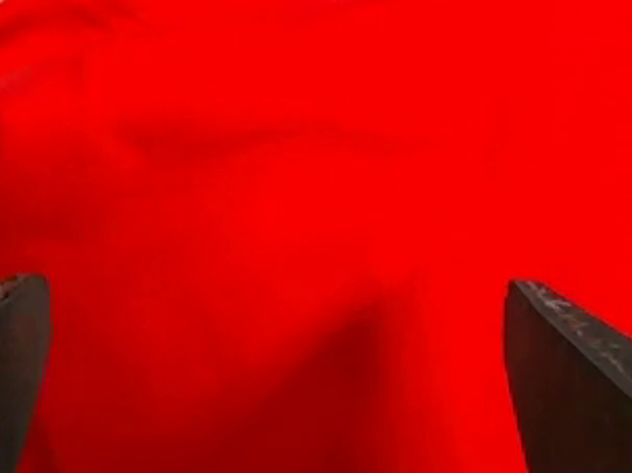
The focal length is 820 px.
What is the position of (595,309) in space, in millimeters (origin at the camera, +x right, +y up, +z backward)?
(82, -21, -242)

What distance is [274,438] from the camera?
0.654 feet

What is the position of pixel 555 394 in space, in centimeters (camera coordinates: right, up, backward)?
(3.5, -2.3, -12.0)

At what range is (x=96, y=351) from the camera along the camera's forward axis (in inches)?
7.27

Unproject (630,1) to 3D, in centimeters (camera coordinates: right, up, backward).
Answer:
(10.0, 7.5, -25.7)

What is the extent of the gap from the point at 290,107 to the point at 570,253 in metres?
0.096

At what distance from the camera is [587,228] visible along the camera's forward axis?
243 millimetres

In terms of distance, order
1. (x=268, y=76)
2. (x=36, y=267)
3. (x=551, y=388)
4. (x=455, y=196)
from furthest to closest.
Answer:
(x=455, y=196)
(x=268, y=76)
(x=36, y=267)
(x=551, y=388)

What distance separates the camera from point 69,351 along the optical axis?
183 mm

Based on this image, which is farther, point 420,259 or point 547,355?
point 420,259

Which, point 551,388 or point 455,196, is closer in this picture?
point 551,388

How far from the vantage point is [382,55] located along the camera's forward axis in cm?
21.8

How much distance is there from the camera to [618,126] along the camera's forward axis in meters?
0.250

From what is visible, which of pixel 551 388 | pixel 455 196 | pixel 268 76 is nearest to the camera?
pixel 551 388

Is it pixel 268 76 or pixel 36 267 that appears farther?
pixel 268 76

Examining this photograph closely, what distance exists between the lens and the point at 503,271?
0.232 m

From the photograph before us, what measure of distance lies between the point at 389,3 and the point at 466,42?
2.5 cm

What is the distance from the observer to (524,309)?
137 millimetres

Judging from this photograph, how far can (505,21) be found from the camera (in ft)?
0.774

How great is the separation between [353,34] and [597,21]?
86mm

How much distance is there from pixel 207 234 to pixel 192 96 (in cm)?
3.3

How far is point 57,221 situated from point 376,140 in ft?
0.274

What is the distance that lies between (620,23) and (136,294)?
0.563 ft
